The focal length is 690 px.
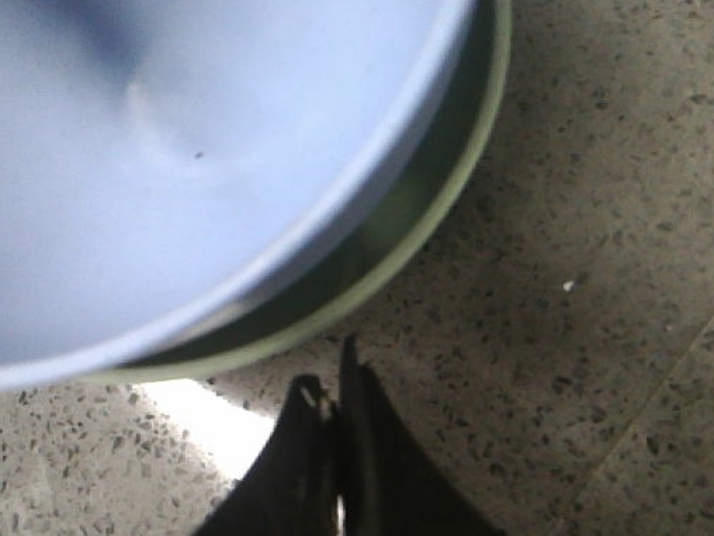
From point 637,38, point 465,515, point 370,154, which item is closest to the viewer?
point 465,515

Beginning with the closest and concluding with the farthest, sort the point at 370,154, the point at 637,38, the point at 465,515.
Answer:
1. the point at 465,515
2. the point at 370,154
3. the point at 637,38

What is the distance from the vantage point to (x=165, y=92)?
172 millimetres

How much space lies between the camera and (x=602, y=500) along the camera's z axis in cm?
14.6

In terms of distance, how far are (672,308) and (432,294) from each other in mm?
51

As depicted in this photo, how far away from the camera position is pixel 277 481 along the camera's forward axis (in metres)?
0.082

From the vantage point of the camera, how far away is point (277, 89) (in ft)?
0.563

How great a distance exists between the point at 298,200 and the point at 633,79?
0.280 feet

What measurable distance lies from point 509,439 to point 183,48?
0.402 ft

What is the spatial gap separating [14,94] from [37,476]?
0.297 ft

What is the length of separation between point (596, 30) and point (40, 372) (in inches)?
5.77

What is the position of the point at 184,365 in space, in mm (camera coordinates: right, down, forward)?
(-39, 22, 157)

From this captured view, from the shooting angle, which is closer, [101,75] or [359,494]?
[359,494]

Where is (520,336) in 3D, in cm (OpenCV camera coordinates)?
(3.6, 1.5, 15.6)

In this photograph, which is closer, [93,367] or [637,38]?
[93,367]

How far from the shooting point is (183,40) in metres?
0.173

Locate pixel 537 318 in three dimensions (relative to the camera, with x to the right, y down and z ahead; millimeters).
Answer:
(40, 11, 157)

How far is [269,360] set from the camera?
164 mm

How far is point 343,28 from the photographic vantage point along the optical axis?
0.160 m

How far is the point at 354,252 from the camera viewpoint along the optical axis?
15.7 centimetres

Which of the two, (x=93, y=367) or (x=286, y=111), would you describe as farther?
(x=286, y=111)

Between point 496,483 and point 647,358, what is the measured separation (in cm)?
4.2

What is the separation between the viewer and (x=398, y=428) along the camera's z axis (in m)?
0.095
